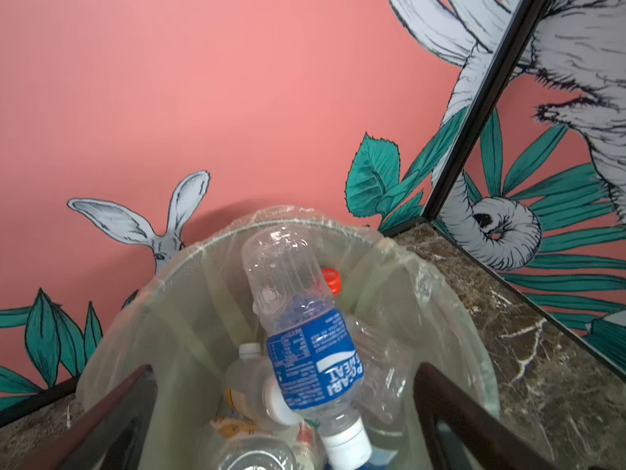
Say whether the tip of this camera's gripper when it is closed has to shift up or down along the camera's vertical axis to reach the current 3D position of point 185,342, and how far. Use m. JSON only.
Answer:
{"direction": "down", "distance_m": 0.055}

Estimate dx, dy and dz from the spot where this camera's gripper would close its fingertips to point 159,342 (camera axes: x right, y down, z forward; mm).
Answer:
(-123, 40, 124)

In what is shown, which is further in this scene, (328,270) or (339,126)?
(339,126)

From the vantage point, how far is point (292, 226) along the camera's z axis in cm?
28.9

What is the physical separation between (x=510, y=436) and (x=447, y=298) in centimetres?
17.7

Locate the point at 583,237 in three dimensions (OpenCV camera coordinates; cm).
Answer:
(50.0, 0.3, 55.7)

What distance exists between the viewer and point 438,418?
0.291 ft

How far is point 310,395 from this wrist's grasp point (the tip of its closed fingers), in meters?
0.101

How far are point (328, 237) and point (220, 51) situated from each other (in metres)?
0.229

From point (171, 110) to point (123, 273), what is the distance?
0.238 metres

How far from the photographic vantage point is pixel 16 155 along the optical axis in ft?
0.733

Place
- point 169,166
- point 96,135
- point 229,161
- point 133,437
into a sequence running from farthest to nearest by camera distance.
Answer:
1. point 229,161
2. point 169,166
3. point 96,135
4. point 133,437

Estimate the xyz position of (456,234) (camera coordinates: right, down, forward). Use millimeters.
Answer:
(386, -4, 776)

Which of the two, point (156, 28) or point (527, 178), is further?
point (527, 178)

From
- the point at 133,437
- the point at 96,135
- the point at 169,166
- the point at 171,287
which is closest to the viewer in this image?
the point at 133,437

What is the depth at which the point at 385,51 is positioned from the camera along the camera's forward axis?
41.0 cm

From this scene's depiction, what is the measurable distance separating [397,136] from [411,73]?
0.356ft

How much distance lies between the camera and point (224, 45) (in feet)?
0.917

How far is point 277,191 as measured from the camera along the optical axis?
44.6cm

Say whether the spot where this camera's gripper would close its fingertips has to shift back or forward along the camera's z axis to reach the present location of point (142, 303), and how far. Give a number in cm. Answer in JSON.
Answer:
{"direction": "forward", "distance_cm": 10.7}

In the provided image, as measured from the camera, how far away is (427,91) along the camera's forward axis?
1.680 ft

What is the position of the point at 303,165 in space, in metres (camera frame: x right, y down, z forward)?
(-0.019, -0.112, 0.447)

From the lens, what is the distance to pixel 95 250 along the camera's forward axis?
322 mm

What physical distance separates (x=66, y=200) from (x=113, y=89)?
0.133m

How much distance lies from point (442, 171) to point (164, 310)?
70.9cm

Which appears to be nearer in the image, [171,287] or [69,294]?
[171,287]

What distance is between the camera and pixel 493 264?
72.0 centimetres
